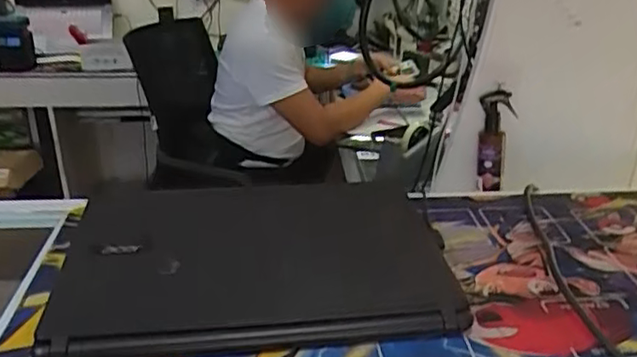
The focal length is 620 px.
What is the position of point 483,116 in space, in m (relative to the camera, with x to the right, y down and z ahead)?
(0.243, -0.091, 0.918)

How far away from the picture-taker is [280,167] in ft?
5.98

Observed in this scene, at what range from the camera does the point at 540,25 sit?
815 millimetres

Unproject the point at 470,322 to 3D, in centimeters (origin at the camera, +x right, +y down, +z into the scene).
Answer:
(12.5, 11.9, 51.3)

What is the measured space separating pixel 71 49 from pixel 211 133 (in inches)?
16.09

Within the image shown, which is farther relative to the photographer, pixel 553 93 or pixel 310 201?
pixel 553 93

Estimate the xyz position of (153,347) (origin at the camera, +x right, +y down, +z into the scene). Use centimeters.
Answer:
(-12.6, 12.9, 47.6)

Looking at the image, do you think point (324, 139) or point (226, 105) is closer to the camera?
point (226, 105)

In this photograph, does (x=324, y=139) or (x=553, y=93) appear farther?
(x=324, y=139)

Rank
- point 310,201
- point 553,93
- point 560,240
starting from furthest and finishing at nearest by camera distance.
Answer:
point 553,93 > point 310,201 > point 560,240

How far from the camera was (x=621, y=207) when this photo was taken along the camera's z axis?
69.9 cm

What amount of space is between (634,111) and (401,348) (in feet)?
1.99

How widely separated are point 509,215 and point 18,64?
53.92 inches

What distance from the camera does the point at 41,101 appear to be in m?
1.68

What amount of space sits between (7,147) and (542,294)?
172.9 centimetres

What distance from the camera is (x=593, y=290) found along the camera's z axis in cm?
56.5

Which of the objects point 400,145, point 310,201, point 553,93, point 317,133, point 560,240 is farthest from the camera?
point 317,133

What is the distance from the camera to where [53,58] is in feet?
5.27

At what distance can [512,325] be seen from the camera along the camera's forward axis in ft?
1.71

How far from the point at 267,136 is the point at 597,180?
948 mm

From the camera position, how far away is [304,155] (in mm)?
1756

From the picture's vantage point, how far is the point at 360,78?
78.46 inches

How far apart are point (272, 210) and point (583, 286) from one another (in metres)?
0.35
